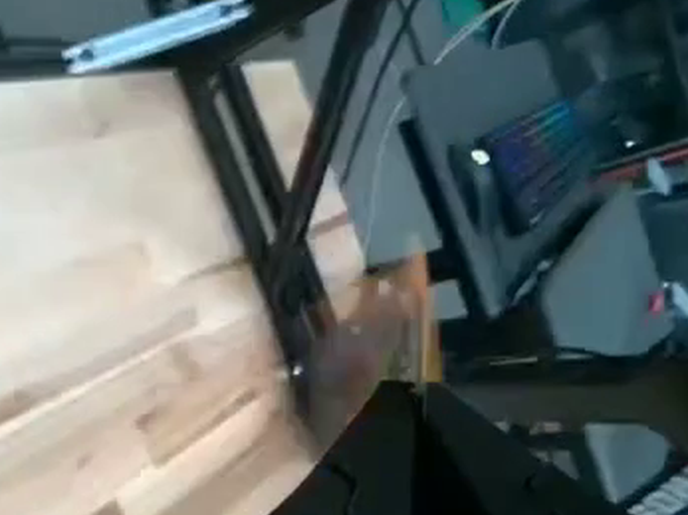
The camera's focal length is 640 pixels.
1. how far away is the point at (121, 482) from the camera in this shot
~47.7 centimeters.
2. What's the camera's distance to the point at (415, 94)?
~86.6 centimeters.
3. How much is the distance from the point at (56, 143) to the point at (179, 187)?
~11.6 centimeters.
